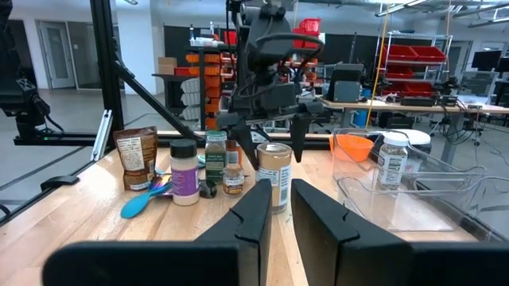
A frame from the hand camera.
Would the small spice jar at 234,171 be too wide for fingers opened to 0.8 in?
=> yes
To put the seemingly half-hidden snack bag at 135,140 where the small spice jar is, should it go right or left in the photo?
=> right
